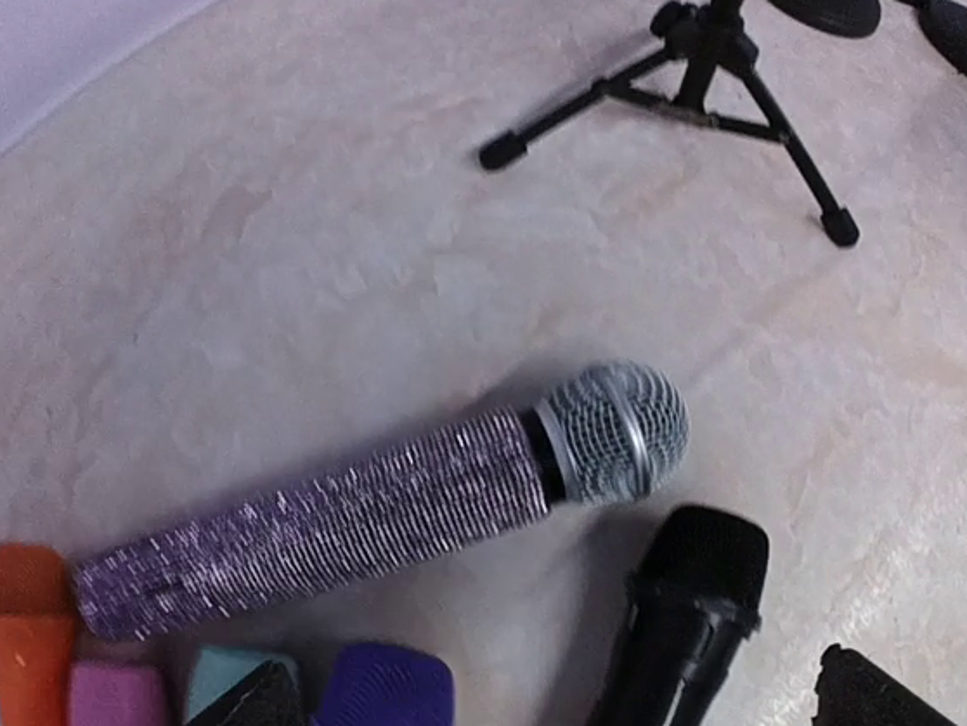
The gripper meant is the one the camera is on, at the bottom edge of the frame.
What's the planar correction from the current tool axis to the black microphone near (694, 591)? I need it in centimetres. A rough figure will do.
The alignment correction needed for the black microphone near (694, 591) in the gripper frame is 4 centimetres to the right and 5 centimetres down.
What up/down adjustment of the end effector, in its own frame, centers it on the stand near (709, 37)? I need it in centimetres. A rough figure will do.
In the end effector's frame, the vertical correction needed to align with the stand near (709, 37) is 13 centimetres up.
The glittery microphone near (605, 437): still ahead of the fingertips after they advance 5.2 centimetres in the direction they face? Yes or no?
yes
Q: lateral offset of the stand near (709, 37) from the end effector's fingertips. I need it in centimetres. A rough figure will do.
The lateral shift required before the jaws line up with the stand near (709, 37) is 7 centimetres to the right.
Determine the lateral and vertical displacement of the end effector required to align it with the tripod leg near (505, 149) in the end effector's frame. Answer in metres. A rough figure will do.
The alignment correction needed for the tripod leg near (505, 149) in gripper coordinates is 0.02 metres to the left and 0.07 metres up.
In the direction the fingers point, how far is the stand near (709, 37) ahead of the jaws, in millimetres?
The axial distance from the jaws to the stand near (709, 37) is 218 millimetres.
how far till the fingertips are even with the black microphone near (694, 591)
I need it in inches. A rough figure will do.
Depth-wise, along the approach, the black microphone near (694, 591) lies in front of the fingers by 3 inches.
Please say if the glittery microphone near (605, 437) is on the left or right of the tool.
To center on the glittery microphone near (605, 437), the arm must translate right.
